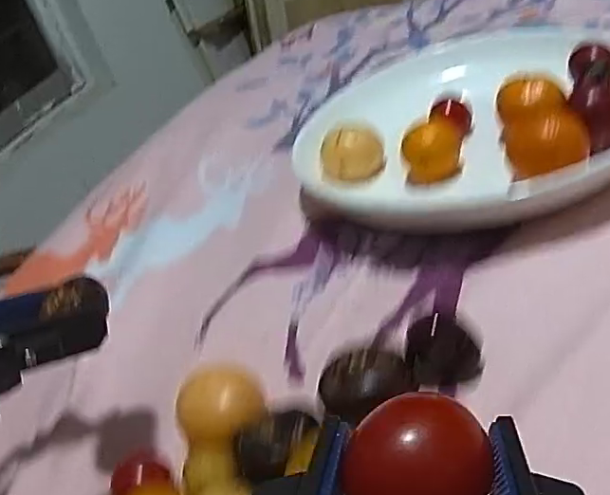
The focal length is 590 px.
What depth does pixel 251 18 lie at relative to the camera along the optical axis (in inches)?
67.92

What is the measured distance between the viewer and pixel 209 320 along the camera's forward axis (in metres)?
0.342

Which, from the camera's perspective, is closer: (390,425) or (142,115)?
(390,425)

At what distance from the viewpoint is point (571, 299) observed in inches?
9.53

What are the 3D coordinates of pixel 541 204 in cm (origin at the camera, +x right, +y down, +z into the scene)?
(11.6, -2.3, 27.2)

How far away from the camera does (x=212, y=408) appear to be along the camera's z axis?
248mm

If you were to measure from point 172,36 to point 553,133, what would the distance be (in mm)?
1556

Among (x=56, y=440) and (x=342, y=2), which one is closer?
(x=56, y=440)

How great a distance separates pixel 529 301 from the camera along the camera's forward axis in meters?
0.252

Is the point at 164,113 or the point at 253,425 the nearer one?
the point at 253,425

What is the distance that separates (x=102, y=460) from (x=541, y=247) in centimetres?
25.5

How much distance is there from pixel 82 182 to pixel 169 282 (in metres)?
1.209

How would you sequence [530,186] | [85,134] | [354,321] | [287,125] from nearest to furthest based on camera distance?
1. [530,186]
2. [354,321]
3. [287,125]
4. [85,134]

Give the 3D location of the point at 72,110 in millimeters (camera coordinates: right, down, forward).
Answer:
(-633, -366, 1453)

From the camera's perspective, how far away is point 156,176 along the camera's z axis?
22.00 inches

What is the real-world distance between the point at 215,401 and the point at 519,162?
0.193 metres

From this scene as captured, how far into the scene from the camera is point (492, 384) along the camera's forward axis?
0.225 m

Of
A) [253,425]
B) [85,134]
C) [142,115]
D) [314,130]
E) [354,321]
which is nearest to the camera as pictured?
[253,425]

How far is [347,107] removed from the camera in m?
0.448

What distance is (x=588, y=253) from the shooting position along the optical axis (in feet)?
0.847

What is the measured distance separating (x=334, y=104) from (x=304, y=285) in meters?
0.175

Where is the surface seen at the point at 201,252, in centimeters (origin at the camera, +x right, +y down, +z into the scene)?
(-7.4, 0.3, 41.4)
